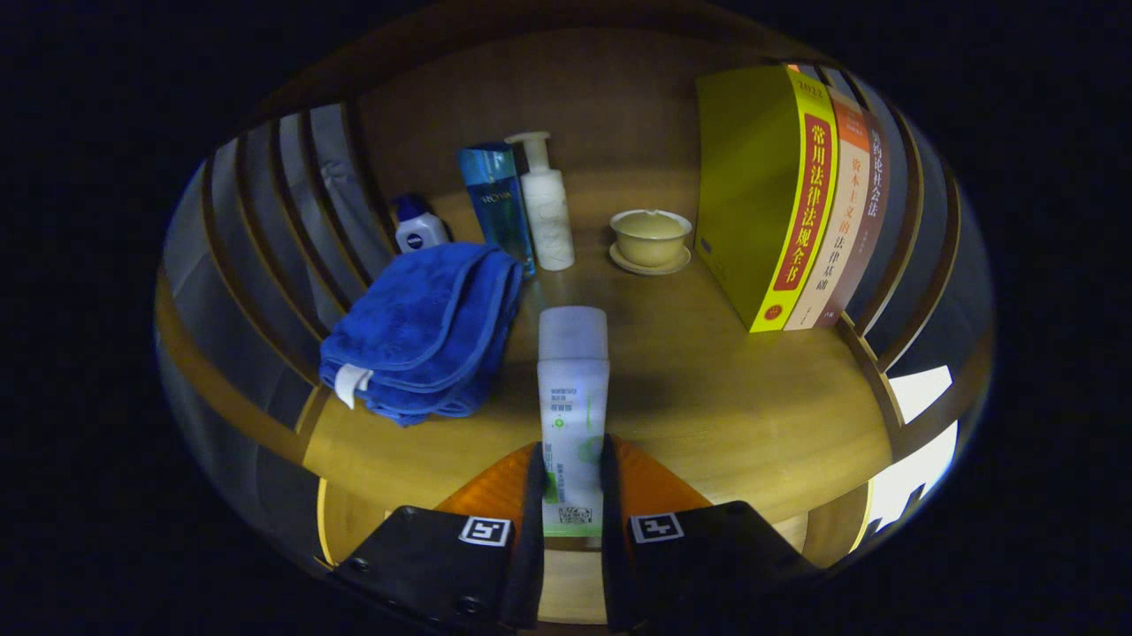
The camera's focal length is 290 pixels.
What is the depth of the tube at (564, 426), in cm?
12.9
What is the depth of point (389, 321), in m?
0.212
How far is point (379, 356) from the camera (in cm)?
19.1
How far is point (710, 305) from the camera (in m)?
0.346
